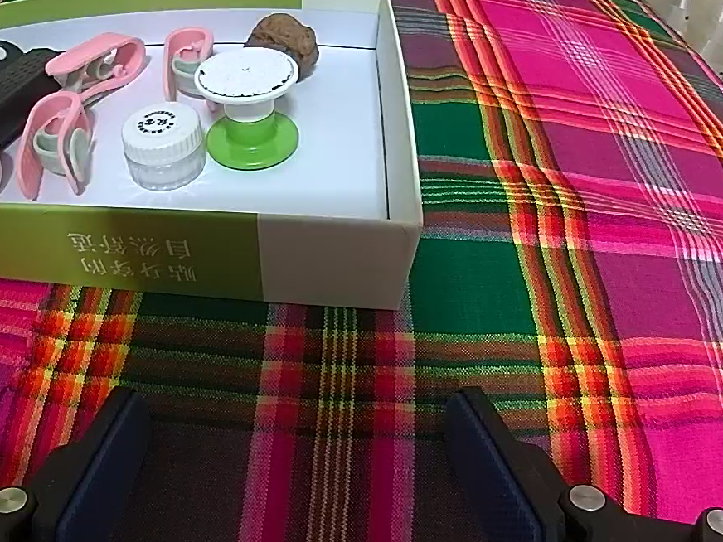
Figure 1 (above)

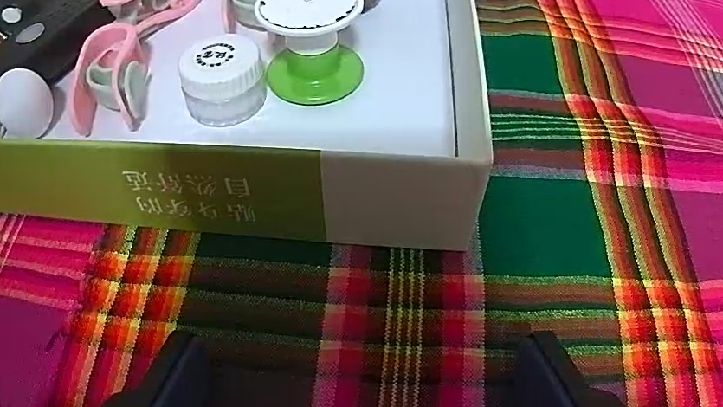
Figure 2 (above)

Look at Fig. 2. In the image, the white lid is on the left.
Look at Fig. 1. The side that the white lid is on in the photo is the left.
